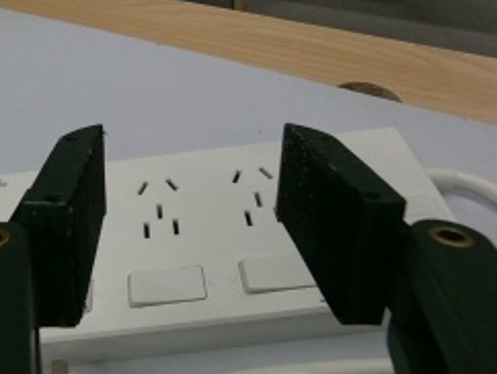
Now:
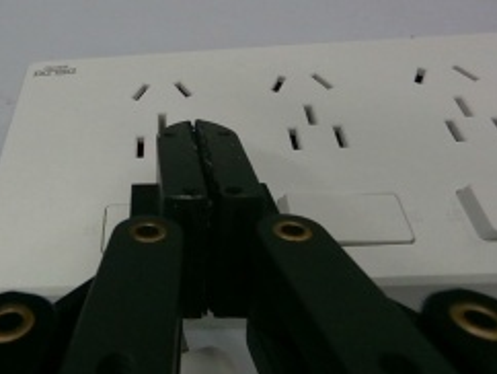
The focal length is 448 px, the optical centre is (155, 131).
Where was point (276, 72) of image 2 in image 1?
[142, 179]
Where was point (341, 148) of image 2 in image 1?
[175, 235]
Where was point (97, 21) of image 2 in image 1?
[32, 127]
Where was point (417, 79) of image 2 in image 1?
[234, 179]
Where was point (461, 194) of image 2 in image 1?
[240, 264]
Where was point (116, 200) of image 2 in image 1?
hidden
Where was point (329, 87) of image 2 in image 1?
[176, 189]
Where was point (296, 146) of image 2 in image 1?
[147, 236]
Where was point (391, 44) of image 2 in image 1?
[222, 152]
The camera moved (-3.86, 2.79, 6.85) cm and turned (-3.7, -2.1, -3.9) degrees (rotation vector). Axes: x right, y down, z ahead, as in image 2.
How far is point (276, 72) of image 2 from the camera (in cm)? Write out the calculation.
Same point in image 1: (142, 179)
Lens distortion: small
Without the rotation = (142, 179) rotated by (3.7, 2.1, 3.9) degrees = (156, 149)
Parallax in x = 156 - 276 = -120 px
Pixels from centre = 156 - 155 = 1 px
Depth = (focal length · move right - pixels from centre · move ahead) / parallax = (448 · (-3.86) - 1 · 6.85) / (-120) = (-1729.28 - 6.85) / (-120) = -1736.13 / (-120) = 14.5 cm
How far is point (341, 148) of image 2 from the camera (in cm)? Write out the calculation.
Same point in image 1: (175, 235)
Lens distortion: small
Without the rotation = (175, 235) rotated by (3.7, 2.1, 3.9) degrees = (185, 207)
Parallax in x = 185 - 341 = -156 px
Pixels from centre = 185 - 155 = 30 px
Depth = (focal length · move right - pixels from centre · move ahead) / parallax = (448 · (-3.86) - 30 · 6.85) / (-156) = (-1729.28 - 205.5) / (-156) = -1934.78 / (-156) = 12.4 cm
